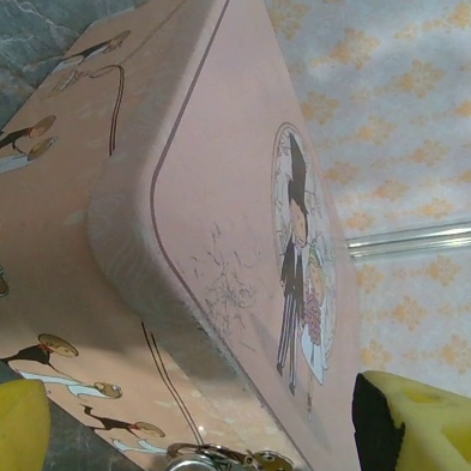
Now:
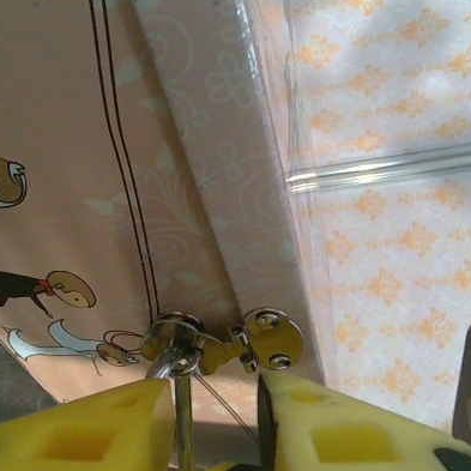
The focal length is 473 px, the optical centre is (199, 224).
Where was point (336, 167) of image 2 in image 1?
[405, 233]
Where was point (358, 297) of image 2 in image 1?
[430, 364]
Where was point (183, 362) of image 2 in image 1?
moved
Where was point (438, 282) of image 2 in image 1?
out of view
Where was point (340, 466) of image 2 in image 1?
on the gripper
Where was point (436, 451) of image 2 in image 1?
on the gripper
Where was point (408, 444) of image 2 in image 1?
on the gripper
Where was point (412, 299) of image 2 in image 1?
out of view
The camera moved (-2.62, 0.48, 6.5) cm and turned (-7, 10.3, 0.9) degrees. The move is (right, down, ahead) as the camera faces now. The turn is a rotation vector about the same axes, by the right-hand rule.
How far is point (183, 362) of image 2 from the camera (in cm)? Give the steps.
Match in image 1: it moved, so can't triangulate
Estimated depth ≈ 9.9 cm
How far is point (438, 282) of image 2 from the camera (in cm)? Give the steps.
Match in image 1: out of view, so can't triangulate
Estimated depth ≈ 71.3 cm
